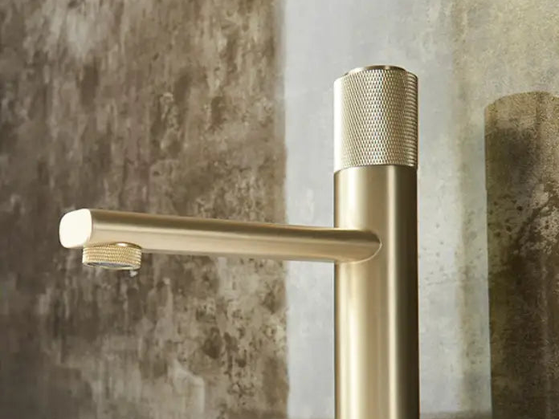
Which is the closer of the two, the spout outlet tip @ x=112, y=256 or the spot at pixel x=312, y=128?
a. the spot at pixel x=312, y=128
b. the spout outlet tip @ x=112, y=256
b
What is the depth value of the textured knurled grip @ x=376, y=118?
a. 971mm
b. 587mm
b
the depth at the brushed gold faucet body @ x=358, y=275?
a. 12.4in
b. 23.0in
b
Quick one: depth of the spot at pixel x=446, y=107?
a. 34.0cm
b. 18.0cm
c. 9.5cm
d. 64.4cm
d
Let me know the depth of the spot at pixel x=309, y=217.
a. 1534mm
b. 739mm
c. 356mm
b
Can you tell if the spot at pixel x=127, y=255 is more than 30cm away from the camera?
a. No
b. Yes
b
